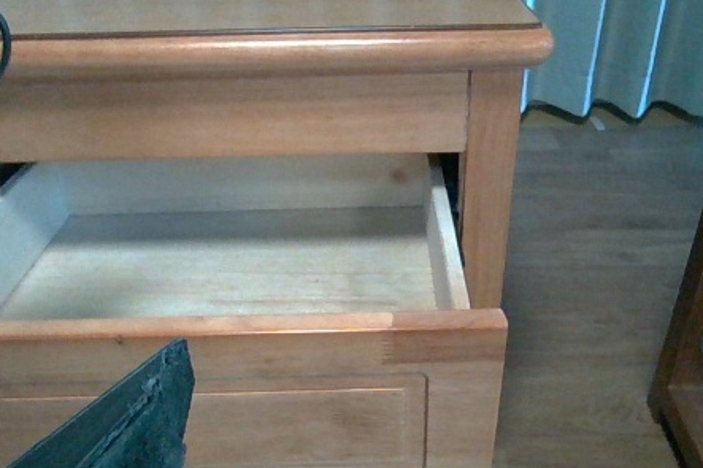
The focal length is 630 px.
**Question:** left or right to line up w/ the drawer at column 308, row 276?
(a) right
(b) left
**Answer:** b

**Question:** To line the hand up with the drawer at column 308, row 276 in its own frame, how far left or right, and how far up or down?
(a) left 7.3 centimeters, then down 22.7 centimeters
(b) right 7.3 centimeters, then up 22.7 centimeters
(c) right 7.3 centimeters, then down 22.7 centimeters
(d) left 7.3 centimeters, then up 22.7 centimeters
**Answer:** a

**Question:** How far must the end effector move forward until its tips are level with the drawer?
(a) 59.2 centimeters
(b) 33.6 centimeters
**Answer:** b

